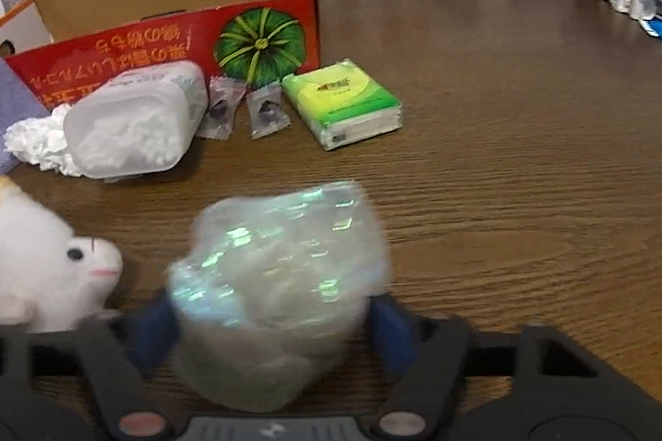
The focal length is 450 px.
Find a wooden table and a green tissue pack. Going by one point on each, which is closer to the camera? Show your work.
Wooden table: at (542, 177), depth ≈ 20.8 cm
Green tissue pack: at (342, 105), depth ≈ 24.2 cm
Compare the depths: 20.8 < 24.2
Closer to the camera: wooden table
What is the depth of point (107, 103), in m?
0.214
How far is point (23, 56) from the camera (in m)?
0.270
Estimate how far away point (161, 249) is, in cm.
20.8
